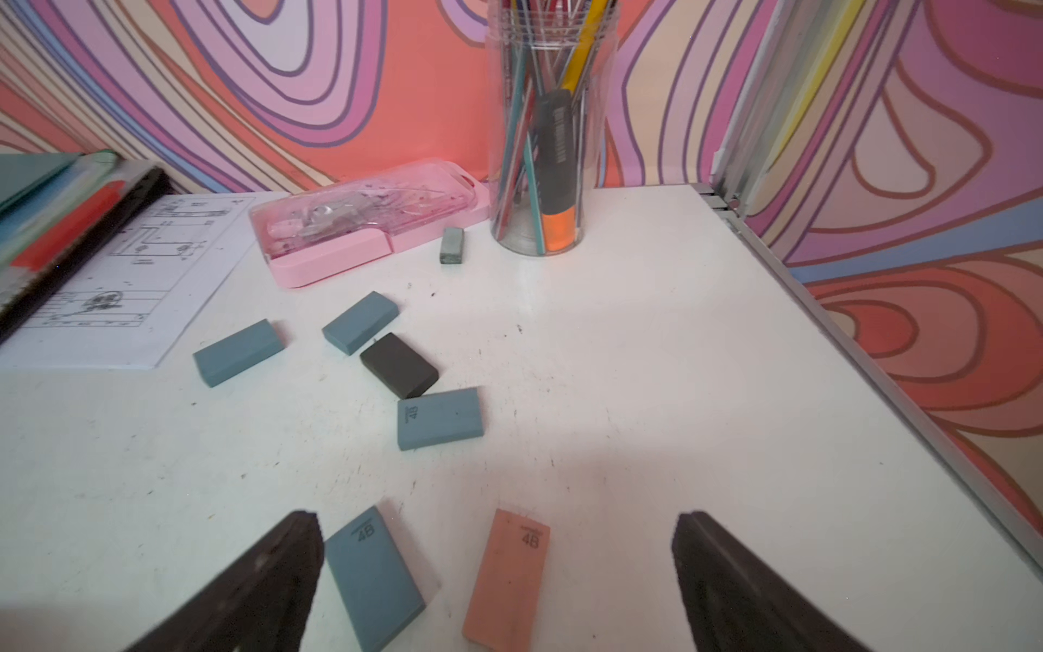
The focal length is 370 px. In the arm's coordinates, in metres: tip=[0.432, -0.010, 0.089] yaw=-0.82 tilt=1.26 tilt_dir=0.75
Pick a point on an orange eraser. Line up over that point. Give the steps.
Orange eraser: pixel (509, 581)
Where the gripper would land: (506, 603)
Error right in the image ≈ 0.002 m
Error up in the image ≈ 0.008 m
Image right, in the arm's axes = (cos(yaw), sin(yaw)) = (cos(-0.82), sin(-0.82)) = (0.682, -0.731)
Image up, in the arm's axes = (-sin(yaw), cos(yaw)) = (0.731, 0.682)
Move = error right × image right + error up × image up = 0.002 × (0.682, -0.731) + 0.008 × (0.731, 0.682) = (0.007, 0.004) m
New position = tip + move = (0.432, -0.010) + (0.007, 0.004) = (0.439, -0.006) m
Length of the move = √(0.007² + 0.004²) = 0.008 m
Already lined up (within 0.02 m)? 0.008 < 0.02, so yes
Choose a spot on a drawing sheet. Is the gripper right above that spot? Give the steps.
Drawing sheet: pixel (112, 281)
Where the gripper would land: (506, 603)
Error right in the image ≈ -0.309 m
Error up in the image ≈ 0.189 m
Image right, in the arm's axes = (cos(yaw), sin(yaw)) = (cos(-0.82), sin(-0.82)) = (0.682, -0.731)
Image up, in the arm's axes = (-sin(yaw), cos(yaw)) = (0.731, 0.682)
Move = error right × image right + error up × image up = -0.309 × (0.682, -0.731) + 0.189 × (0.731, 0.682) = (-0.073, 0.355) m
New position = tip + move = (0.432, -0.010) + (-0.073, 0.355) = (0.359, 0.345) m
Length of the move = √((-0.073)² + 0.355²) = 0.362 m
Lined up (within 0.02 m)? 0.362 ≥ 0.02, so no
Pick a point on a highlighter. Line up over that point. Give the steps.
Highlighter: pixel (555, 152)
Where the gripper would land: (506, 603)
Error right in the image ≈ 0.030 m
Error up in the image ≈ 0.242 m
Image right, in the arm's axes = (cos(yaw), sin(yaw)) = (cos(-0.82), sin(-0.82)) = (0.682, -0.731)
Image up, in the arm's axes = (-sin(yaw), cos(yaw)) = (0.731, 0.682)
Move = error right × image right + error up × image up = 0.030 × (0.682, -0.731) + 0.242 × (0.731, 0.682) = (0.197, 0.143) m
New position = tip + move = (0.432, -0.010) + (0.197, 0.143) = (0.629, 0.133) m
Length of the move = √(0.197² + 0.143²) = 0.243 m
Already lined up (within 0.02 m)? 0.243 ≥ 0.02, so no
